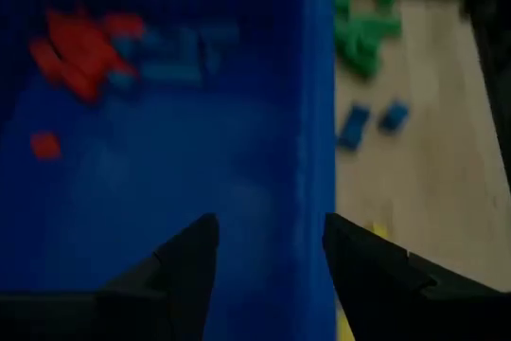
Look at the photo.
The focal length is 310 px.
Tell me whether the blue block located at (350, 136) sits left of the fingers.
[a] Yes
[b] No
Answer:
b
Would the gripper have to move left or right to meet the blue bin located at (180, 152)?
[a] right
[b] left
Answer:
b
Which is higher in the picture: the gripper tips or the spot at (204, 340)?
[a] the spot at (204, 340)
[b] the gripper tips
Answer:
b
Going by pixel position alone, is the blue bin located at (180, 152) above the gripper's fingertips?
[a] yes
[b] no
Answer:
a
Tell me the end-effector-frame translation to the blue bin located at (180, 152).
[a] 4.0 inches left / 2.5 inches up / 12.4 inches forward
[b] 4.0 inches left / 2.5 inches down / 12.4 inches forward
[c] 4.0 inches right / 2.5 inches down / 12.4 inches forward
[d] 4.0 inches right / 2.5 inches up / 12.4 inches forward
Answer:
b
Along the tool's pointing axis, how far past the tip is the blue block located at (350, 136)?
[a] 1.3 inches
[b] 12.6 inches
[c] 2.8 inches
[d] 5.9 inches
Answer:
b
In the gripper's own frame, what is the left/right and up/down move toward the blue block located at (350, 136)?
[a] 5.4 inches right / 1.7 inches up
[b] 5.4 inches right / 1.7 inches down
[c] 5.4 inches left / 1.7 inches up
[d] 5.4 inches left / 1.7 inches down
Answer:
b
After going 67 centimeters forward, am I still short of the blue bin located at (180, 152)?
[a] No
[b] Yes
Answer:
a
